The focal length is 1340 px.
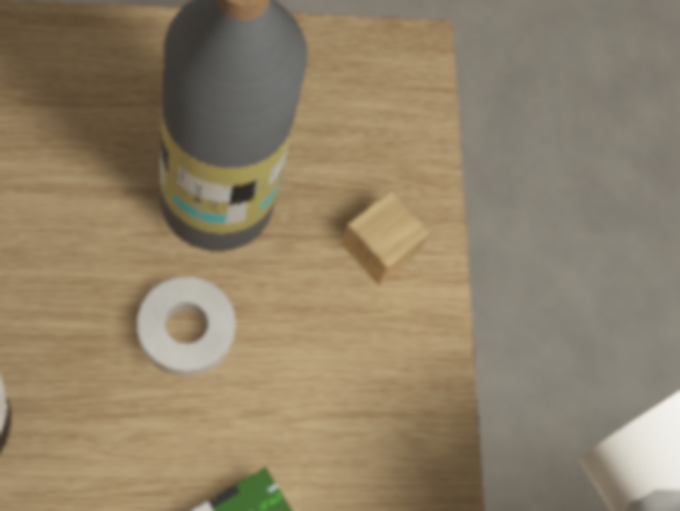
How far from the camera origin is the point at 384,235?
3.246 ft

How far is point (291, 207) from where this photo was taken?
1035mm

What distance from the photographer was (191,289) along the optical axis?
3.218 feet

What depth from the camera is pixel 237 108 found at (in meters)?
0.794

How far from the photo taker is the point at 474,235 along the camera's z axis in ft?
5.712

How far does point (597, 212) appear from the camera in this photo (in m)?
1.777
